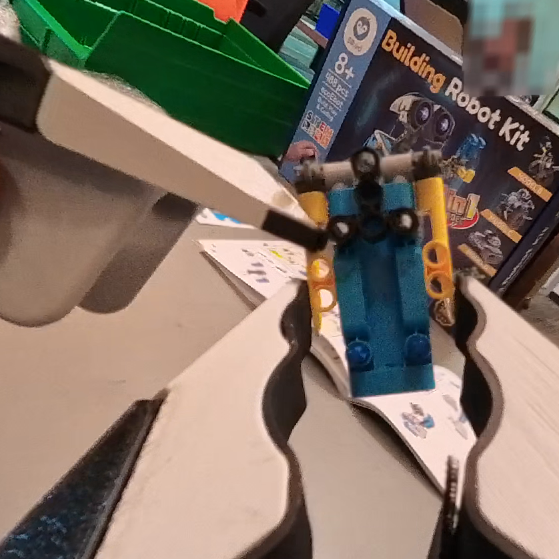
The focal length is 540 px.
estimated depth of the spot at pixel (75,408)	279 millimeters
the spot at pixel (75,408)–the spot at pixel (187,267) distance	174 millimeters
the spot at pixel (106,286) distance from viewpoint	176 millimeters
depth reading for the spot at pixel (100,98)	129 millimeters
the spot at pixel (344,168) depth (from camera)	148 millimeters
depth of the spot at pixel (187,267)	435 millimeters
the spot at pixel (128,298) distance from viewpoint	178 millimeters
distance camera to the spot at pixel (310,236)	141 millimeters
